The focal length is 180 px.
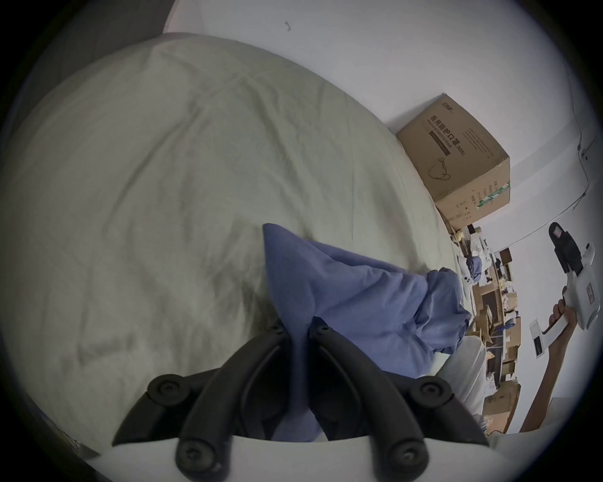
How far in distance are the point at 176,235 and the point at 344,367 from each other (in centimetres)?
13.1

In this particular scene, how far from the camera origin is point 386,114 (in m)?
0.850

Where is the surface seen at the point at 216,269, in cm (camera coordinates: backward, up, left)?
(-11.9, -2.0, 6.2)

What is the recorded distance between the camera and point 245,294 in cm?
12.4

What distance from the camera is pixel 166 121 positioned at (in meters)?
0.130

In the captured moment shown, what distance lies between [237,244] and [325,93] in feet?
2.074

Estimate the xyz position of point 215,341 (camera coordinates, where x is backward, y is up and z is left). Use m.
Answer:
(-0.099, -0.067, 0.058)

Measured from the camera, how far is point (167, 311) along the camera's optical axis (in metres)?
0.089

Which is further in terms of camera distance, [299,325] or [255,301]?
[255,301]

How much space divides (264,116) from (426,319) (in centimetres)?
39.1

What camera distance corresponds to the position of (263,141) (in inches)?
7.71

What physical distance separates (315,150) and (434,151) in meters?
0.926

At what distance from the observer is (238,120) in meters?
0.187

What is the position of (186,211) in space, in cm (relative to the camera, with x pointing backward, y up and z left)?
(-11.9, 2.4, 9.0)

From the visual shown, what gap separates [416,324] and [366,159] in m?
0.345

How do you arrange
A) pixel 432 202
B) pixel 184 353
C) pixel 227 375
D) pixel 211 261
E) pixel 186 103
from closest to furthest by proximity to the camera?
pixel 227 375 < pixel 184 353 < pixel 211 261 < pixel 186 103 < pixel 432 202

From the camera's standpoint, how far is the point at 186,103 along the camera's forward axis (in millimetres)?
152

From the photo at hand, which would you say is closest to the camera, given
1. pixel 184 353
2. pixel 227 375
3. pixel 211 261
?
pixel 227 375

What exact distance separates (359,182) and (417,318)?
24.1 centimetres

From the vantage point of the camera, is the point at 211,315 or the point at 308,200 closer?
the point at 211,315

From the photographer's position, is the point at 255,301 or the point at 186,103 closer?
the point at 255,301

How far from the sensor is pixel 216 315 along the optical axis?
10.7 cm

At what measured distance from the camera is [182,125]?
0.140 m
